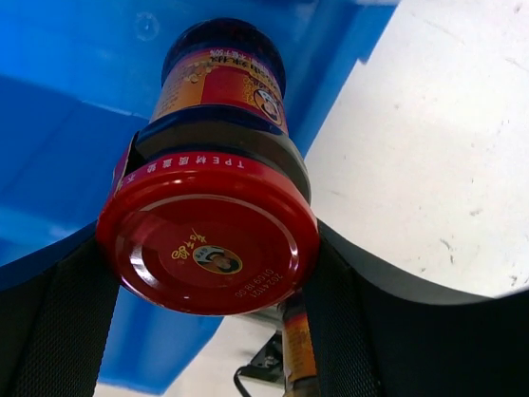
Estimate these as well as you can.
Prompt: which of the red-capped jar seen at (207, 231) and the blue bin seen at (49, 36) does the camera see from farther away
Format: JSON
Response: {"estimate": "blue bin"}

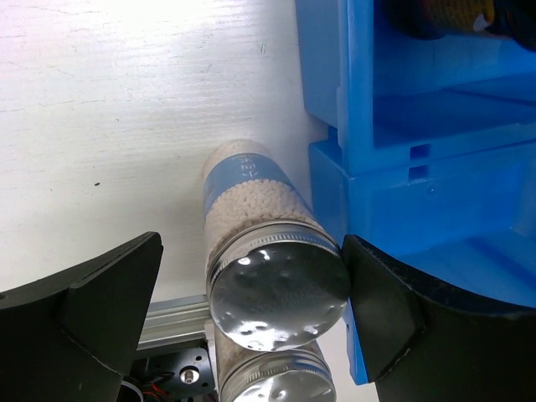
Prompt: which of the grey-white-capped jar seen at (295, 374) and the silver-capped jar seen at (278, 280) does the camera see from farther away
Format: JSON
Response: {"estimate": "grey-white-capped jar"}

